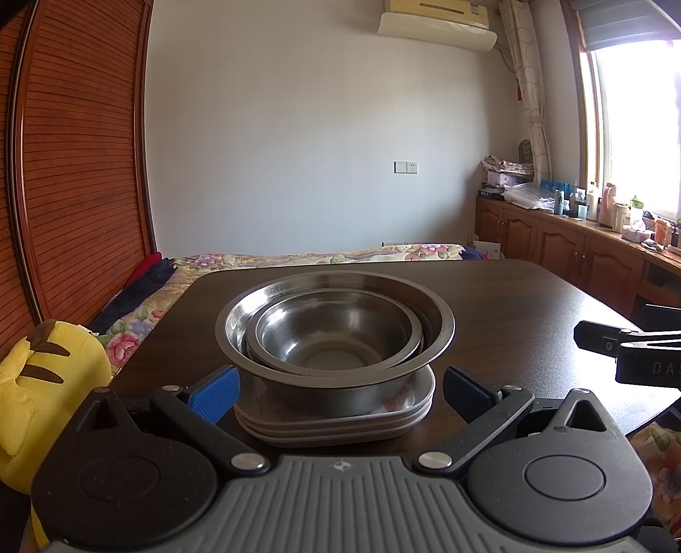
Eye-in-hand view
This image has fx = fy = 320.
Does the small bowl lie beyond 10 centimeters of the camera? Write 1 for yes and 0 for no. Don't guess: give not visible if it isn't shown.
1

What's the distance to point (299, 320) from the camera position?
28.1 centimeters

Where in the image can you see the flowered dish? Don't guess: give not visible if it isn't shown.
not visible

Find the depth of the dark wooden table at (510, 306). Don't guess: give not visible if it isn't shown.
41.9 centimeters

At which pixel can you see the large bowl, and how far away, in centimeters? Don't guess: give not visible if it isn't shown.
(430, 314), 24.7 centimeters

